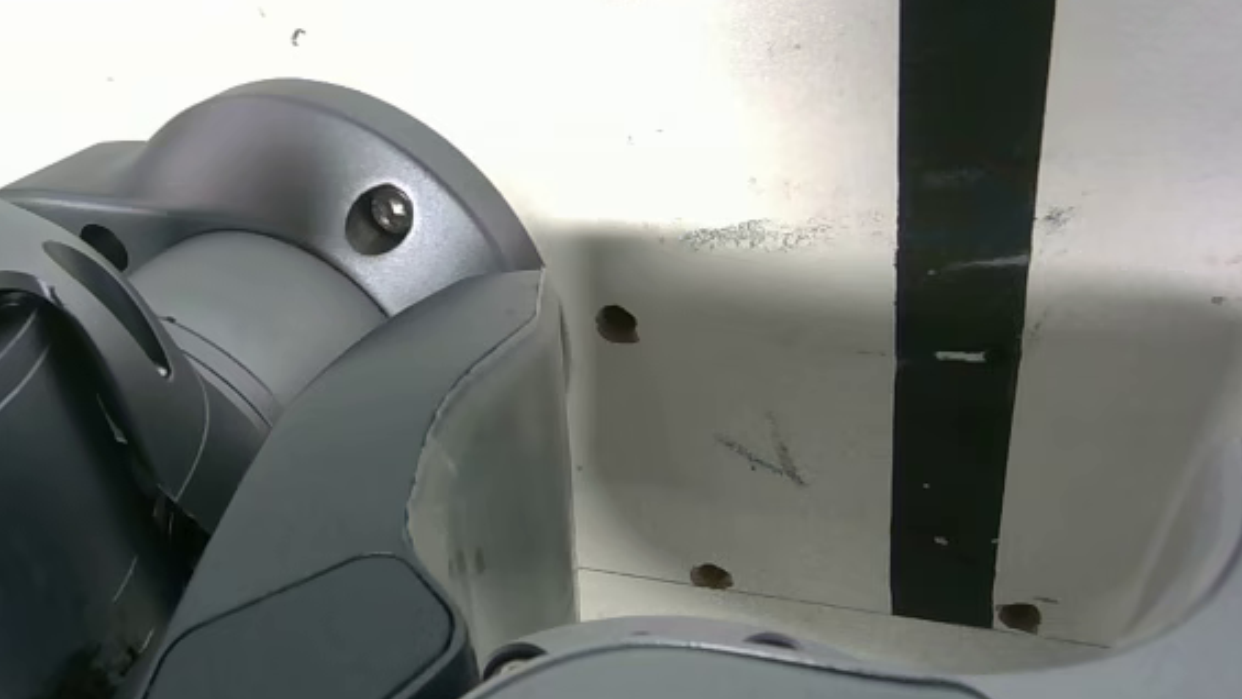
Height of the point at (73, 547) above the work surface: 9.5 cm
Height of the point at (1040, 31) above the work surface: 0.0 cm
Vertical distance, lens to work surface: 13.9 cm
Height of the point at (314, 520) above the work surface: 9.5 cm
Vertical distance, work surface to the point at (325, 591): 10.2 cm
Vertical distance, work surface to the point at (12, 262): 8.0 cm
